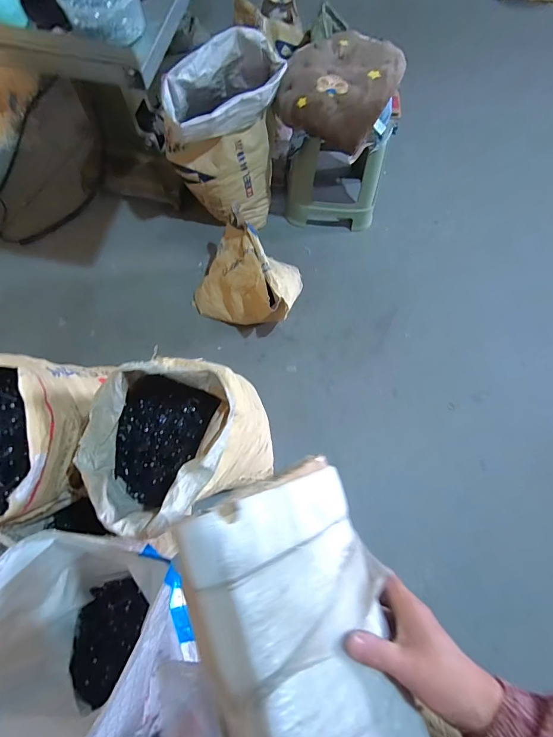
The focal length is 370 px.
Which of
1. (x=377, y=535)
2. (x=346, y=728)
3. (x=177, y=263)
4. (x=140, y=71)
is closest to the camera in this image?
(x=346, y=728)

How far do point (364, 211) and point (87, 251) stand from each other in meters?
1.185

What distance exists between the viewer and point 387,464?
4.489 feet

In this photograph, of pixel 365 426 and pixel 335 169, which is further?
pixel 335 169

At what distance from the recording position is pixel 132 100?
142.0 centimetres

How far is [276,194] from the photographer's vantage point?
1.611 metres

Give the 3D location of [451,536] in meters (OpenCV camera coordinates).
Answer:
(0.628, 0.603, 1.322)

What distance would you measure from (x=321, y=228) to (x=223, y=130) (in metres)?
0.578

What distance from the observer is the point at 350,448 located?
54.86 inches

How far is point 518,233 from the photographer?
166.1 centimetres

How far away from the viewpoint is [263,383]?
4.613ft

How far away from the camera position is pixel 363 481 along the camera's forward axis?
136.9 cm

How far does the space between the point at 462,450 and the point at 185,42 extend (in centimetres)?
242.1

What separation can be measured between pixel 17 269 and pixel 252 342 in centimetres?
103.4

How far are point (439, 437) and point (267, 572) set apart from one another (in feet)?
4.025

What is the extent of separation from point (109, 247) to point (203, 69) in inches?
31.11

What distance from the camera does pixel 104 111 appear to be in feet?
4.666

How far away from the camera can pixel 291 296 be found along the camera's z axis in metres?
1.399

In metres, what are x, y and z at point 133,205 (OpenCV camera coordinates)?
(-0.631, -0.717, 1.624)

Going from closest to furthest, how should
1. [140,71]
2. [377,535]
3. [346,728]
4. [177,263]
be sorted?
[346,728] < [140,71] < [377,535] < [177,263]

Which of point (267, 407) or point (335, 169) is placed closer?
point (267, 407)

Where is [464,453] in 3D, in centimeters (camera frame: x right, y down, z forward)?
(67.6, 30.5, 132.8)

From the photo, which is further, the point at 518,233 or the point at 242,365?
the point at 518,233
